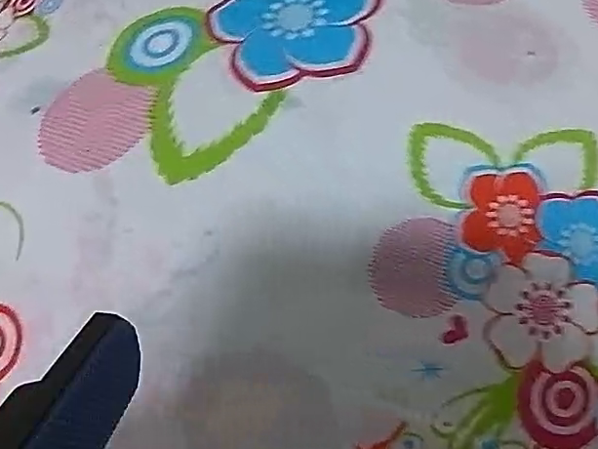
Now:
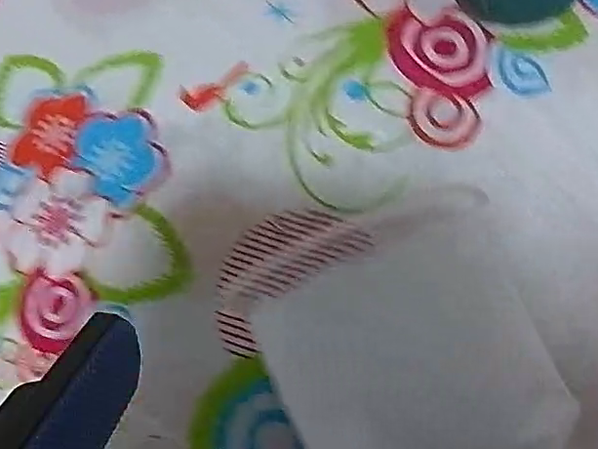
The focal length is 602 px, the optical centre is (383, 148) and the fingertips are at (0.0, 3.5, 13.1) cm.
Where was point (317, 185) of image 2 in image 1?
out of view
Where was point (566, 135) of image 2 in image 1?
out of view
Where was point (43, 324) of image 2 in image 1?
[553, 421]
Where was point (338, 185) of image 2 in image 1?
out of view
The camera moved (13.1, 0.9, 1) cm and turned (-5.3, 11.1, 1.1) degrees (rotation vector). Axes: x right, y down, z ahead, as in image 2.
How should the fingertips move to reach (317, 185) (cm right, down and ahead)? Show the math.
In image 1: out of view, so can't triangulate
Depth by eye ≈ 21.2 cm
Right of the camera = (x − centre x) × depth / focal length = (317 − 383) × 21.2 / 602 = -2.3 cm
Down from the camera = (y − centre y) × depth / focal length = (185 − 148) × 21.2 / 602 = 1.3 cm
From the fingertips = (right, down, depth) − fingertips = (-2.3, 1.3, 21.2) − (0.0, 3.5, 13.1) = (-2.3, -2.2, 8.1) cm
Between the fingers? no
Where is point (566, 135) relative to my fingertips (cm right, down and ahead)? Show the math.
In image 1: out of view, so can't triangulate
Depth by eye ≈ 24.1 cm
Right of the camera ≈ 7.5 cm
Down from the camera ≈ -0.6 cm
From the fingertips = (right, down, depth) − fingertips = (7.5, -0.6, 24.1) − (0.0, 3.5, 13.1) = (7.5, -4.1, 11.0) cm
Between the fingers? no
